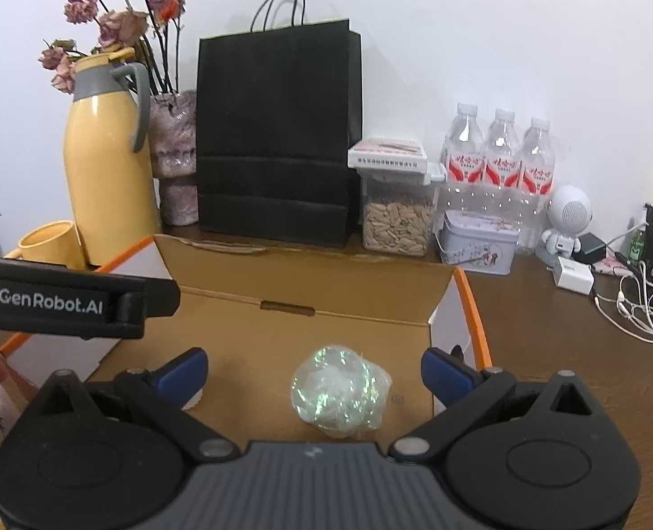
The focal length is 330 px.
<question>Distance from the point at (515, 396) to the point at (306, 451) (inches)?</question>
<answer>2.4 in</answer>
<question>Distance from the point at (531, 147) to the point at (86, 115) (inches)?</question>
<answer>25.7 in</answer>
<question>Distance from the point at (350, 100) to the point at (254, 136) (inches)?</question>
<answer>6.0 in</answer>
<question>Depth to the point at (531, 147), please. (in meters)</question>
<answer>0.430 m</answer>
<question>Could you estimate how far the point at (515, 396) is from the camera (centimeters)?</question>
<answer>7.7 cm</answer>
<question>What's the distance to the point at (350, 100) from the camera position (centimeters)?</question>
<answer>40.5 cm</answer>
